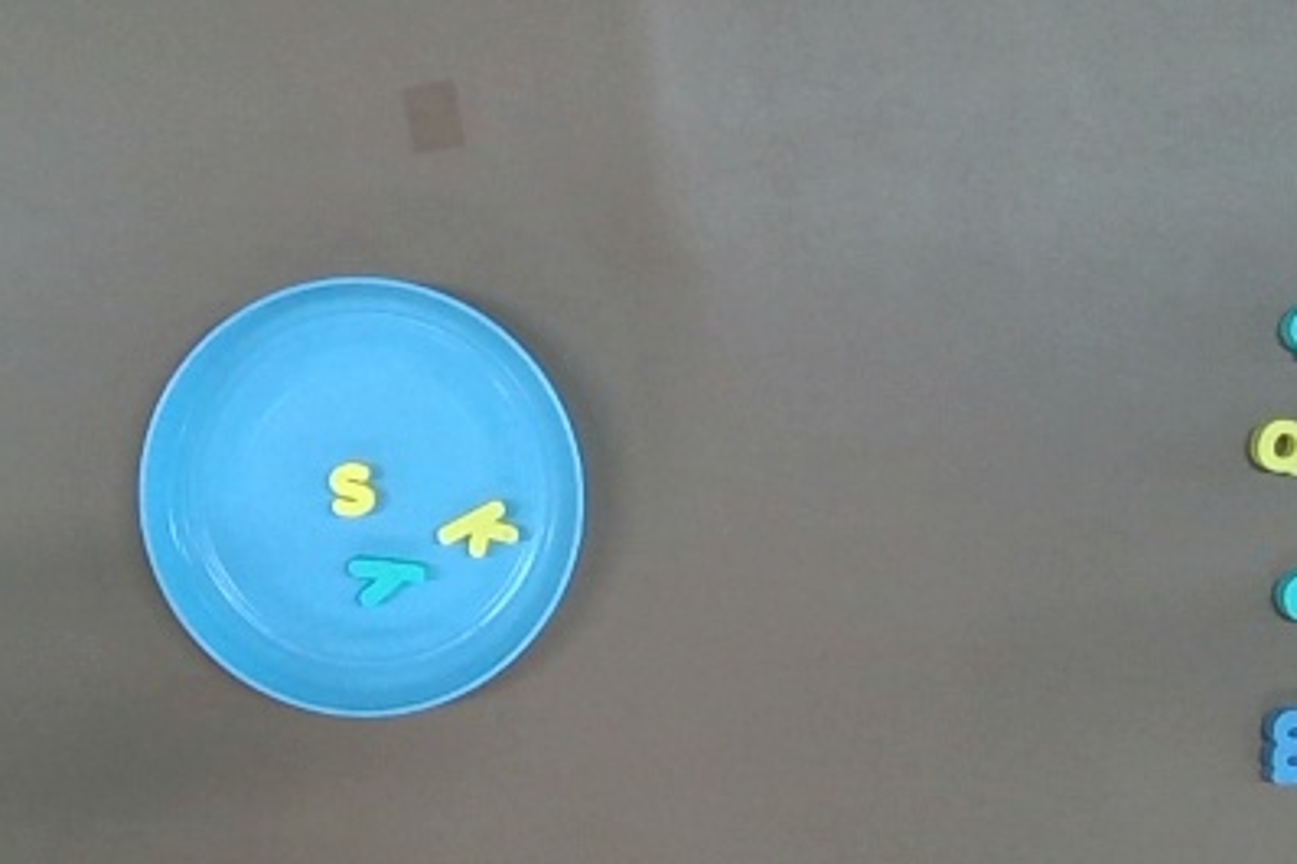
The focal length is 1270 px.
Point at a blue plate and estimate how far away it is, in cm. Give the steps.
Location: (340, 438)
Opposite edges: (141, 497), (581, 497)
Size in pixels = 581 - 141 = 440 px
Physical size ~ 19.7 cm
Distance = focal length * physical size / size in pixels = 1270 * 19.7 / 440 = 56.9 cm
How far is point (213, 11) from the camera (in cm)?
56.0
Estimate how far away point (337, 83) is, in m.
0.564
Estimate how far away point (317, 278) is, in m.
0.575
